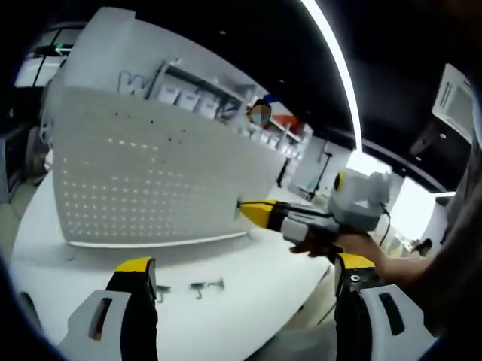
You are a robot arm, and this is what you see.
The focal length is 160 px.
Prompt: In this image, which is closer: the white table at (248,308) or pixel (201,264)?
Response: white table at (248,308)

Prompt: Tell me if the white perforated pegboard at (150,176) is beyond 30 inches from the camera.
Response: nope

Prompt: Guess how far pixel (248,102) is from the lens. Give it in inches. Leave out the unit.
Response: 102.8

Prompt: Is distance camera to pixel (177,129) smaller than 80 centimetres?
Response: yep

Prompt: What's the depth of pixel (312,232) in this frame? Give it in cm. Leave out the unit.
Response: 16.2

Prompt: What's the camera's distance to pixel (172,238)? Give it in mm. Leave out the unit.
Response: 429

